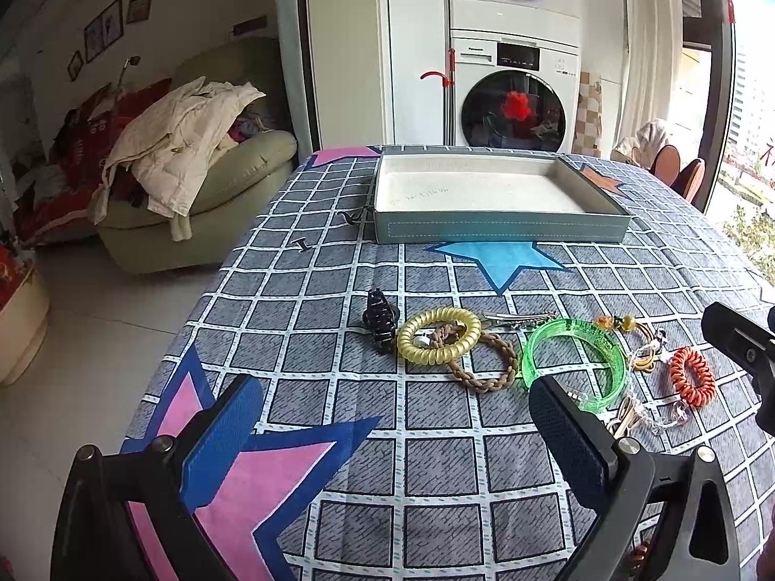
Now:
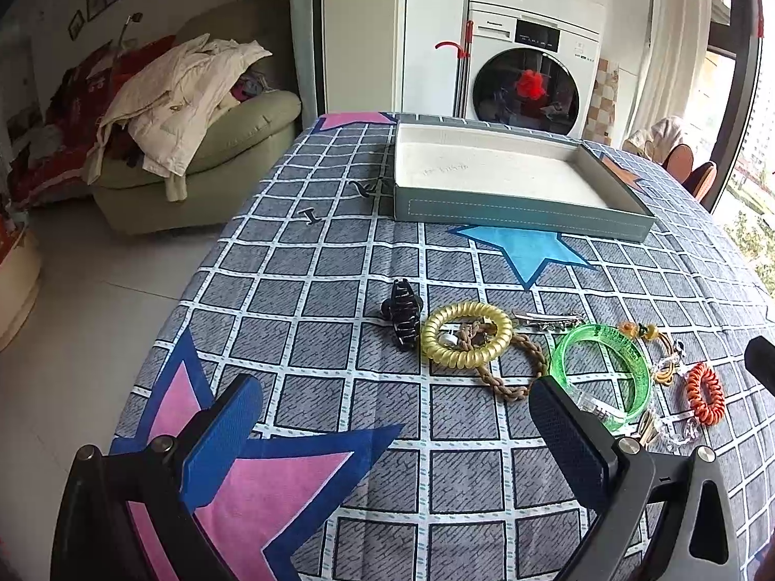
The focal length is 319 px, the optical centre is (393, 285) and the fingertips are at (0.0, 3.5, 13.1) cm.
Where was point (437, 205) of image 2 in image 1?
[415, 226]
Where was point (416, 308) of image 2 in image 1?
[391, 315]
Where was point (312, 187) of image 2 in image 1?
[304, 219]
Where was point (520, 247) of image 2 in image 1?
[495, 258]
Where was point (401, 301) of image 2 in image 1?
[377, 308]
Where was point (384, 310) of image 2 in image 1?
[365, 320]
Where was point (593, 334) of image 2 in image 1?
[565, 329]
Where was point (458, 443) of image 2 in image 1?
[431, 432]
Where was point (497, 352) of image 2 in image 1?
[466, 349]
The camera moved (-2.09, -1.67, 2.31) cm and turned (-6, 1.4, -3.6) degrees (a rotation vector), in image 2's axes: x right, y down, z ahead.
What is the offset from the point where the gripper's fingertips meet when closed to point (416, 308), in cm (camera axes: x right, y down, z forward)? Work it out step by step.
In image 1: (391, 315)
Lens distortion: small
With the camera's turn undone = (391, 315) rotated by (6, -1.4, 3.6) degrees = (382, 281)
Shift in x = 382 - 416 = -34 px
Pixels from centre = 382 - 393 = -11 px
Depth = (focal length · move right - pixels from centre · move ahead) / shift = (319 · (-2.09) - (-11) · 2.31) / (-34) = (-666.71 - (-25.41)) / (-34) = -641.3 / (-34) = 18.9 cm
Right of the camera = (x - centre x) · depth / focal length = (416 - 393) · 18.9 / 319 = 1.4 cm
Down from the camera = (y - centre y) · depth / focal length = (308 - 285) · 18.9 / 319 = 1.4 cm
From the fingertips = (right, down, depth) - fingertips = (1.4, 1.4, 18.9) - (0.0, 3.5, 13.1) = (1.4, -2.1, 5.8) cm
Between the fingers? no
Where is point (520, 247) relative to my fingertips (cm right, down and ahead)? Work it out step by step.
In image 1: (495, 258)
Lens distortion: too large to triangulate
Depth by eye ≈ 26.2 cm
Right of the camera ≈ 11.1 cm
Down from the camera ≈ -3.3 cm
From the fingertips = (right, down, depth) - fingertips = (11.1, -3.3, 26.2) - (0.0, 3.5, 13.1) = (11.1, -6.8, 13.1) cm
Between the fingers? no
